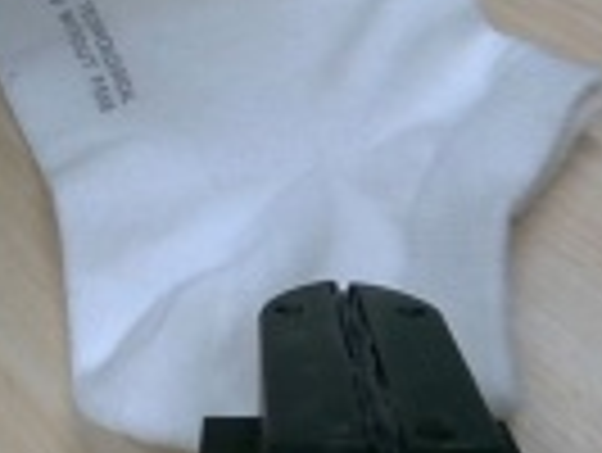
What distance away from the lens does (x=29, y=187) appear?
0.170 metres

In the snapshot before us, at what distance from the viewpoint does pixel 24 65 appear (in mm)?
178

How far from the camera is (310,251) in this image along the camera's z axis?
14.9 cm

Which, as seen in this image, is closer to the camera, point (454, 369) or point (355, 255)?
point (454, 369)

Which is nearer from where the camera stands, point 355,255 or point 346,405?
point 346,405

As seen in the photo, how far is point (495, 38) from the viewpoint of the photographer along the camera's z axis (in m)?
0.175

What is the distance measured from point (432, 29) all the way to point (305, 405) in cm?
11.0

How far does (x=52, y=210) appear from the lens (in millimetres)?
167

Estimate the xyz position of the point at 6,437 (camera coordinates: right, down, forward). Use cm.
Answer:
(-4.4, 3.2, 14.3)

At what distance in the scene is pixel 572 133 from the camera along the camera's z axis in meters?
0.162

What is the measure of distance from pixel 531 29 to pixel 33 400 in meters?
0.107

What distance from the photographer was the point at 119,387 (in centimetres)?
13.5

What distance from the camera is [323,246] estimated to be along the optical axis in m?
0.150

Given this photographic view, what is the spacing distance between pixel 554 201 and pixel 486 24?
37 millimetres

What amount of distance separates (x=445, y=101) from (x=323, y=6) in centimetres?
2.9

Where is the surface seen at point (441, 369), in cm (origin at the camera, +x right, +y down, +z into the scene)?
(1.2, 1.2, 8.3)

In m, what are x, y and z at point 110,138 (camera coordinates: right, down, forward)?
(-0.033, -0.015, 0.170)

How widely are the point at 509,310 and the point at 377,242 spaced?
0.072ft

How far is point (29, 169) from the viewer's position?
172mm

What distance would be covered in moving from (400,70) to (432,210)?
32 mm
